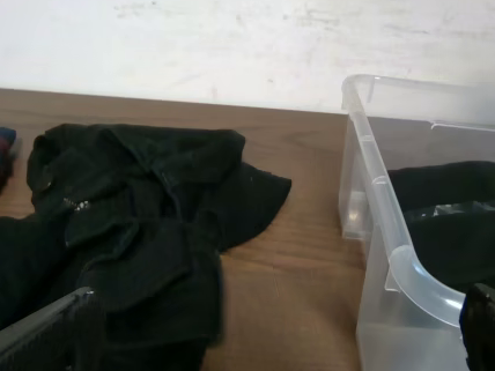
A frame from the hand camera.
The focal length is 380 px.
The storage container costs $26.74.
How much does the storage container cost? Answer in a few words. $26.74
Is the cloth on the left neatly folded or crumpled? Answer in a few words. It's crumpled
If the hand keeps moving straight where it points, how far until the fingertips are level with the point at [481, 236]? Around 6.7 inches forward.
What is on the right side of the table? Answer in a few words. A clear plastic bin
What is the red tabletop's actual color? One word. Brown
